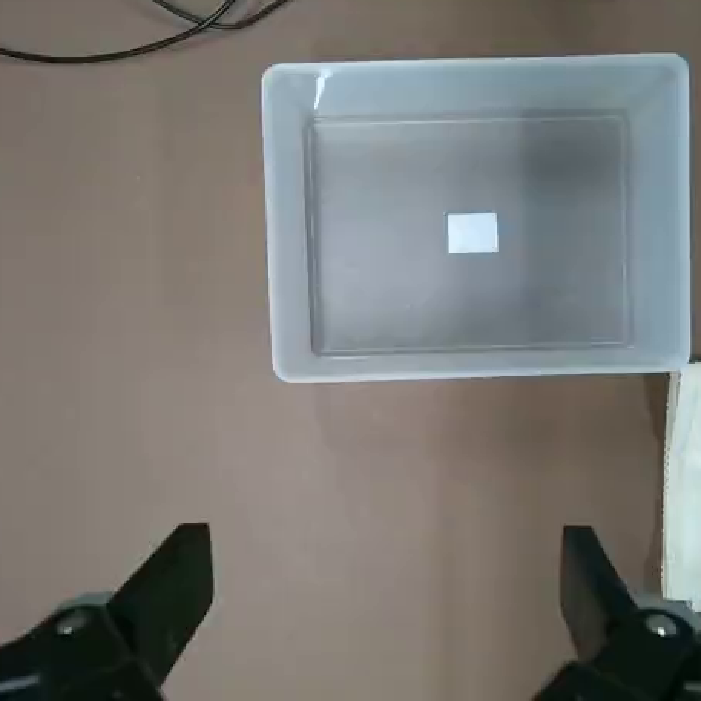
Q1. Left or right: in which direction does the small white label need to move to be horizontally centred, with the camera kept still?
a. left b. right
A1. a

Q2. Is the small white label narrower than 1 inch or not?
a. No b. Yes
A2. a

